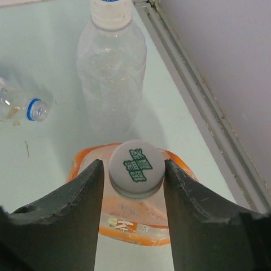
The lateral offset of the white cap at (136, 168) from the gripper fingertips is 2 mm right.
